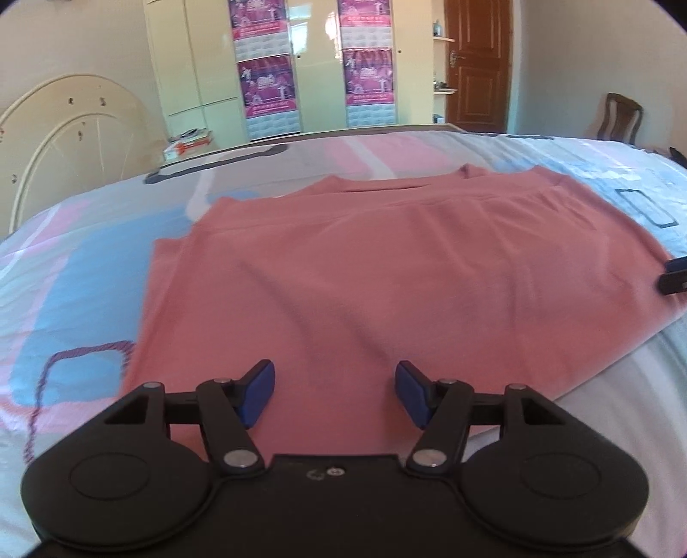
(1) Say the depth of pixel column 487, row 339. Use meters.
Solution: The depth is 0.164 m.
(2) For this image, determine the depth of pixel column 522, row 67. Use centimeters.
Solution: Roughly 234.3 cm from the viewpoint.
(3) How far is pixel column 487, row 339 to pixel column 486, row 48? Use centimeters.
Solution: About 354.4 cm.
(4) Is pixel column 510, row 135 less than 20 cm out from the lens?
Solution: No
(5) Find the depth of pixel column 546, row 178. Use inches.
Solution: It's 13.4 in away.
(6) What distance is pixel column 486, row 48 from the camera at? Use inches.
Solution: Looks like 89.1 in.
